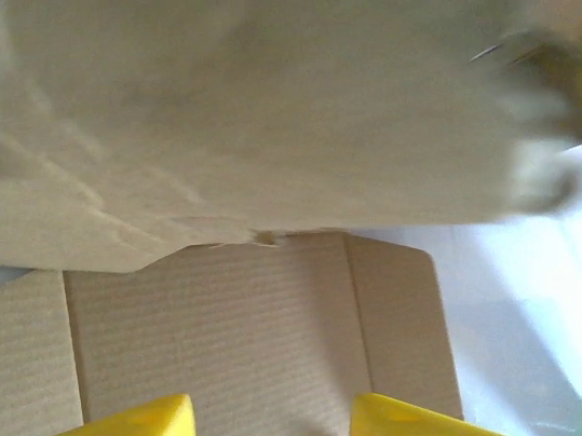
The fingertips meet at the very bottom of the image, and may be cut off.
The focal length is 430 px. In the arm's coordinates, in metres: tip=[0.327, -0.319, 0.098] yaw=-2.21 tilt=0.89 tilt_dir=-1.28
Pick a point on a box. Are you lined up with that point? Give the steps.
Box: at (244, 345)
Where the gripper would land if it went straight down: (145, 393)
Offset right in the image ≈ 0.043 m
Offset up in the image ≈ 0.017 m
Image right, in the arm's axes = (cos(yaw), sin(yaw)) = (cos(-2.21), sin(-2.21)) = (-0.597, -0.803)
Image up, in the arm's axes = (-sin(yaw), cos(yaw)) = (0.803, -0.597)
Move = offset right × image right + offset up × image up = 0.043 × (-0.597, -0.803) + 0.017 × (0.803, -0.597) = (-0.012, -0.045) m
Goal = tip + move = (0.327, -0.319) + (-0.012, -0.045) = (0.315, -0.364) m
Length of the move = √((-0.012)² + (-0.045)²) = 0.047 m
Lined up (within 0.02 m)? 0.047 ≥ 0.02, so no
